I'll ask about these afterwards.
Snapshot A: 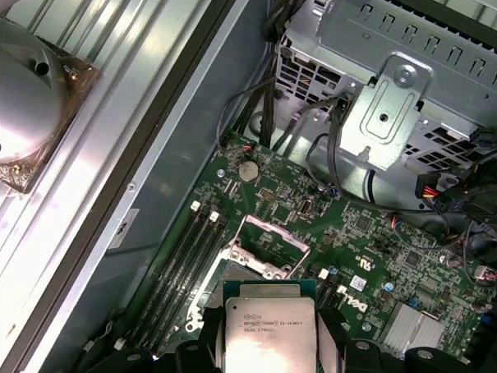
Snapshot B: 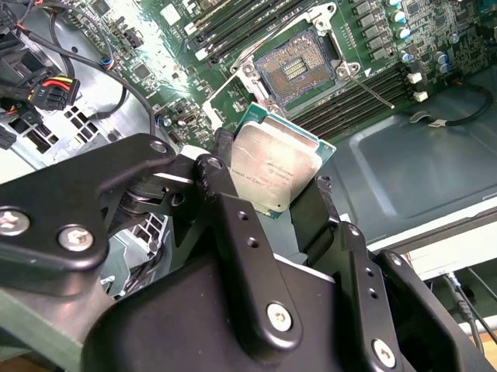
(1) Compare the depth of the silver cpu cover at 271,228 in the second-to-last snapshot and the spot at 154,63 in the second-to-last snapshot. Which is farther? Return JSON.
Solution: {"value": "spot at 154,63 in the second-to-last snapshot"}
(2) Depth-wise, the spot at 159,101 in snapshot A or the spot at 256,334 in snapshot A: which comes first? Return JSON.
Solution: {"value": "spot at 256,334 in snapshot A"}
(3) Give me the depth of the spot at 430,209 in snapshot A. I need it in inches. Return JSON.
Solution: {"value_in": 12.8}
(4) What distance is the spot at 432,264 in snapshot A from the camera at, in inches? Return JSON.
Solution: {"value_in": 12.2}
